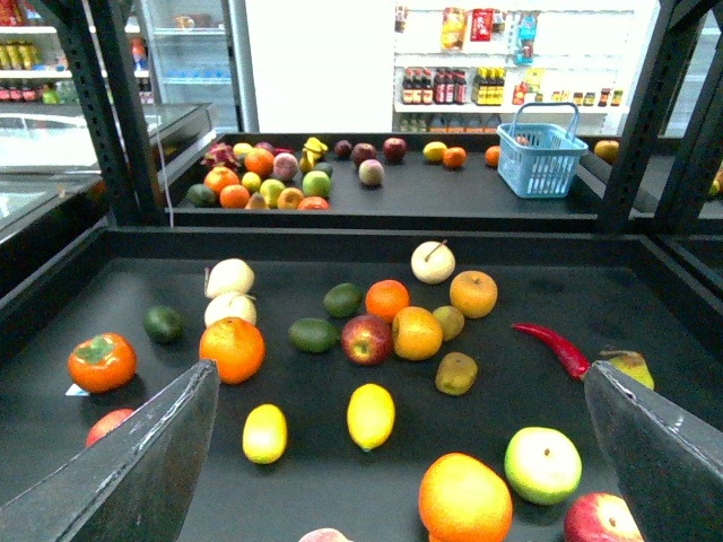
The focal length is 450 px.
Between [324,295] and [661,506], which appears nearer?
[661,506]

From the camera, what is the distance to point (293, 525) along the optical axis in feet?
1.633

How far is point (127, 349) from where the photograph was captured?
0.667m

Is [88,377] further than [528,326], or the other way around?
[528,326]

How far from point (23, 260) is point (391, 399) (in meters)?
0.708

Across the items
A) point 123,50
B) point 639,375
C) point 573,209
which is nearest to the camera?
point 639,375

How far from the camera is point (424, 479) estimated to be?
1.573 ft

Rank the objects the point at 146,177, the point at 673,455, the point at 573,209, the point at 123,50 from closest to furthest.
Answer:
the point at 673,455 → the point at 123,50 → the point at 146,177 → the point at 573,209

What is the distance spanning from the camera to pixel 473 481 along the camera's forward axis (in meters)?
0.450

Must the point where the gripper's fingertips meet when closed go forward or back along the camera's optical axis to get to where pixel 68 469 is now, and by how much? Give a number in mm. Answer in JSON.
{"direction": "back", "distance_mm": 35}

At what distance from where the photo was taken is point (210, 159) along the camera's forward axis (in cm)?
139.5

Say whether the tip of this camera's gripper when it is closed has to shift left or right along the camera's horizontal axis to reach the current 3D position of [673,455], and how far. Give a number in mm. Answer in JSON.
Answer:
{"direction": "right", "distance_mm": 45}

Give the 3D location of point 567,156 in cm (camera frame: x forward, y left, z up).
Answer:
(129.6, -59.6, 34.9)

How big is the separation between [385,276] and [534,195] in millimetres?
676

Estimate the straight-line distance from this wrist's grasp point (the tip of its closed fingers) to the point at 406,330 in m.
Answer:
0.606

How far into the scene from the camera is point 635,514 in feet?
0.282

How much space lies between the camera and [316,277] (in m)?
0.938

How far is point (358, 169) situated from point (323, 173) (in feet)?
0.800

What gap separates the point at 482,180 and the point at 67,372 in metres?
1.250

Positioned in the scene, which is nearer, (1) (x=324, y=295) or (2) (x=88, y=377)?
(2) (x=88, y=377)

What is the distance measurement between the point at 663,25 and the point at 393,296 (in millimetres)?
673

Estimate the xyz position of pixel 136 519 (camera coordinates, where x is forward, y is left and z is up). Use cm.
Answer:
(7.0, 3.6, -3.8)

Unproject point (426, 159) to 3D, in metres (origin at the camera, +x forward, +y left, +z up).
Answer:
(1.640, -0.236, 0.427)

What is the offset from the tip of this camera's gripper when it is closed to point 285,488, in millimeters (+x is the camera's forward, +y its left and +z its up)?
(435, 99, -231)

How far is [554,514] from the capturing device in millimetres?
502

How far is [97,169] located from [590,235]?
112.3 centimetres

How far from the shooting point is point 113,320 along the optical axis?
0.815 meters
